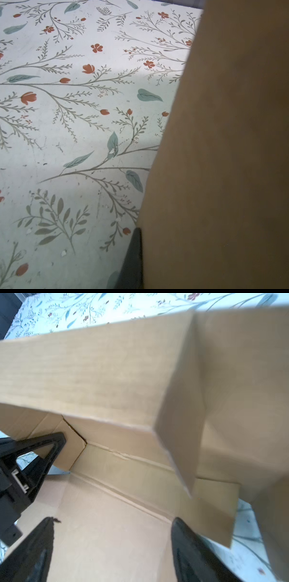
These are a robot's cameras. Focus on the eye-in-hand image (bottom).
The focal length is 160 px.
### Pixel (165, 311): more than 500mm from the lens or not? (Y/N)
N.

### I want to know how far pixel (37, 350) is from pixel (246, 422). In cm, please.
Roughly 11.5cm.

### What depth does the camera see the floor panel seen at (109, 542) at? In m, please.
Roughly 0.183m.

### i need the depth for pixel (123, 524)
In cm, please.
Roughly 18.5cm.

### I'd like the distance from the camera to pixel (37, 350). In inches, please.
Roughly 3.1in.

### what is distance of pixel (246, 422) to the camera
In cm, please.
Roughly 9.4cm.

